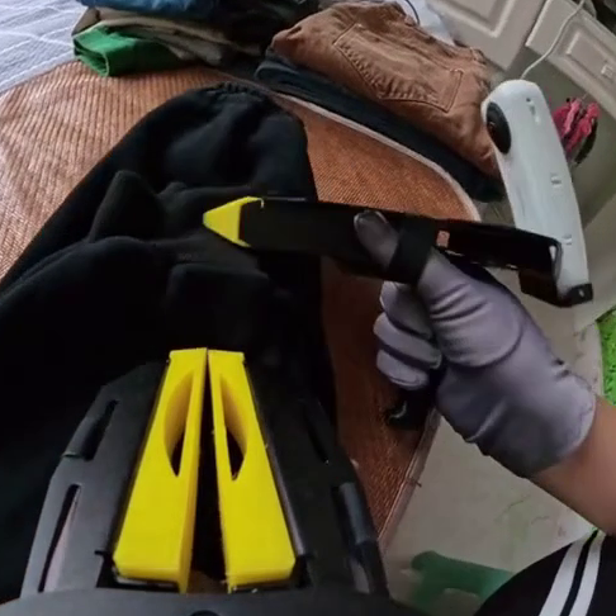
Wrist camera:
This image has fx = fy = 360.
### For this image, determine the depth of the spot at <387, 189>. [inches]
19.5 inches

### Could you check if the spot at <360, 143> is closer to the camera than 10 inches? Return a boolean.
false

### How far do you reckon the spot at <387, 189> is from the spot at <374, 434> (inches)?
13.3 inches

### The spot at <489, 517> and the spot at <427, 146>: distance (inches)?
41.1 inches

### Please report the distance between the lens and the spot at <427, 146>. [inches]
21.6 inches

